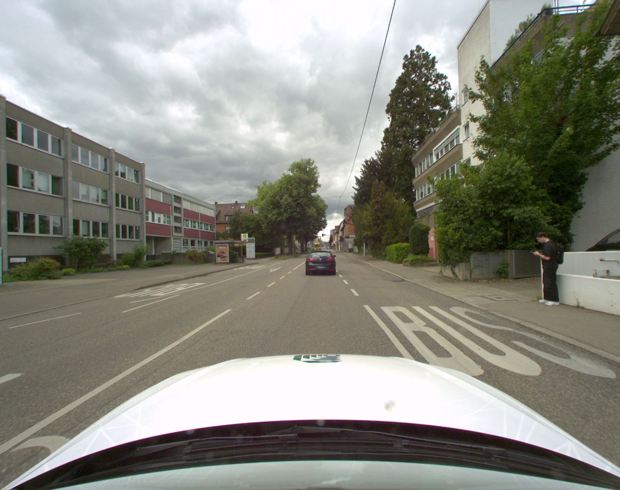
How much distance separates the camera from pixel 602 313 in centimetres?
559

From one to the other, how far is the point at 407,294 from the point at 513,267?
205 inches

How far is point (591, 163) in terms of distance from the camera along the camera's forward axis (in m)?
12.9

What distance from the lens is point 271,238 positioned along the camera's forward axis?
2209 inches

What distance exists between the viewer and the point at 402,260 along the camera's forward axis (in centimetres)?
2294

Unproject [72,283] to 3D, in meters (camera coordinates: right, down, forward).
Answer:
(-11.95, 1.90, 14.60)

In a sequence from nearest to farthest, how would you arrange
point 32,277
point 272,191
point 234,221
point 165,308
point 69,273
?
point 165,308 < point 32,277 < point 69,273 < point 272,191 < point 234,221

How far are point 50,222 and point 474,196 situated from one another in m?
29.4

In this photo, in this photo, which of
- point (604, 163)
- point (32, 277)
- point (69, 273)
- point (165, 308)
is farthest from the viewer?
point (69, 273)

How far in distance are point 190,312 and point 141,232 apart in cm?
3147

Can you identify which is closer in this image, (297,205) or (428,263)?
(428,263)

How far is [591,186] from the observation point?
13.3m

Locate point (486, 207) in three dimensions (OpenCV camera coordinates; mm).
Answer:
(6691, -1391, 10814)

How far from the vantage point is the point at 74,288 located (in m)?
12.8

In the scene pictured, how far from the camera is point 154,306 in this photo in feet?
27.9

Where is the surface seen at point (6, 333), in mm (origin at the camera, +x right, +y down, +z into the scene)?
(-6430, 1855, 6162)

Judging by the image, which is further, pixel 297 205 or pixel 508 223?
pixel 297 205

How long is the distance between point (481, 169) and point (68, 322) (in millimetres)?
13527

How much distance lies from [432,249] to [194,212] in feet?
138

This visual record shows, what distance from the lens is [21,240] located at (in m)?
20.7

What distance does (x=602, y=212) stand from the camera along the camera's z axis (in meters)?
13.3

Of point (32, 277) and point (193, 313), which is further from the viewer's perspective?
point (32, 277)

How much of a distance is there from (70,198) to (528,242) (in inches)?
1251
